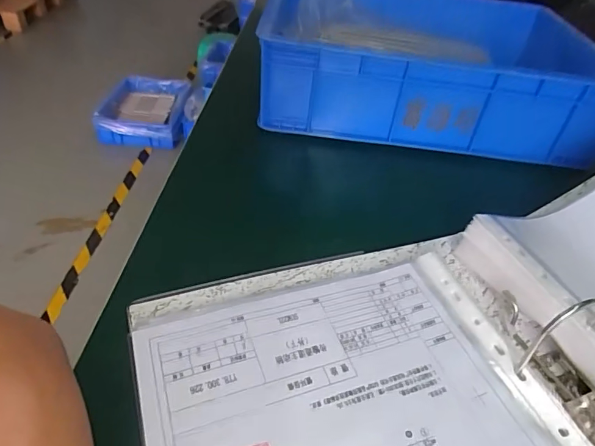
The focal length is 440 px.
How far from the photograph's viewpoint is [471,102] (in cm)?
46.0

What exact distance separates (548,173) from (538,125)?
0.213 feet

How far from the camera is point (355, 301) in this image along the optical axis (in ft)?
1.066

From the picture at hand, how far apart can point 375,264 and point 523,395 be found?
0.449ft

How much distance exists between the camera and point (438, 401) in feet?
0.895

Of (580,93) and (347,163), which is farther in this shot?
(347,163)

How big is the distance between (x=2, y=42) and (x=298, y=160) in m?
2.010

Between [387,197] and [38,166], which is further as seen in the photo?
[38,166]

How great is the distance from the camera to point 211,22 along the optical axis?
91.88 inches

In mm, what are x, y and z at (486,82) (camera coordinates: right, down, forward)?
(192, -143, 440)

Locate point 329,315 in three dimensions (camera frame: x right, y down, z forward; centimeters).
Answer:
(2.3, 6.5, 31.3)

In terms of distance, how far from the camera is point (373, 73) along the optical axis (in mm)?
444

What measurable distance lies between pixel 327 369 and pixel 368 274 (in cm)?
9.1

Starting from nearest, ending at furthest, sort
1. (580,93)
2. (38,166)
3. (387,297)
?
(387,297) → (580,93) → (38,166)

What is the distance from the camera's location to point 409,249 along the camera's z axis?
0.375 m

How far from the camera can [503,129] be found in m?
0.476

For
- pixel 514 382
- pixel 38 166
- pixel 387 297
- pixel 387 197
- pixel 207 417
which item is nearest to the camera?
pixel 207 417

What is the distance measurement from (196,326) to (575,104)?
1.411 feet

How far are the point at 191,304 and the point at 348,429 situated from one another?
133mm

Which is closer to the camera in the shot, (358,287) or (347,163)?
(358,287)

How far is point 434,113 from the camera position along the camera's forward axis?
0.472 metres

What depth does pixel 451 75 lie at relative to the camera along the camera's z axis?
0.438 m

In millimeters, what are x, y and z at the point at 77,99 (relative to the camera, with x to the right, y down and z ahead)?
(-877, -494, 1786)
